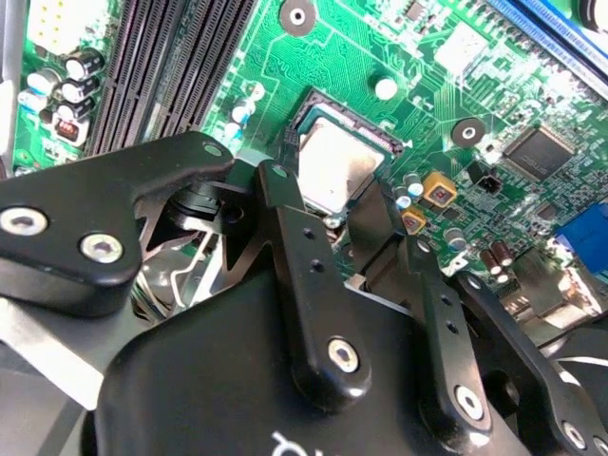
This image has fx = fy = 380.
What is the depth value of the cpu near (332, 166)? Answer in a sentence.
Relative to the camera, the cpu near (332, 166) sits at a depth of 15.2 centimeters.
In the actual world, the cpu near (332, 166) is how far from the socket near (307, 112)? Answer in a sentence.
A straight line from the cpu near (332, 166) to the socket near (307, 112) would be 2.4 centimeters long.
what's the real distance the point at (23, 83) to the point at (573, 136)
Answer in a sentence.
Going straight from the point at (23, 83) to the point at (573, 136) covers 21.3 centimeters.
From this vantage point, how far off is the point at (186, 235)? Answer in a sentence.
From the viewpoint of this photo, the point at (186, 235) is 11.2 centimeters away.
How much more distant from the viewpoint is the socket near (307, 112) than the point at (243, 340)? Answer in a sentence.
Seen from the camera, the socket near (307, 112) lies further off than the point at (243, 340) by about 7.4 centimeters.
which one closer to camera, the point at (598, 356) or the point at (450, 218)? Answer in a sentence.
Between the point at (598, 356) and the point at (450, 218), the lens is nearest to the point at (598, 356).
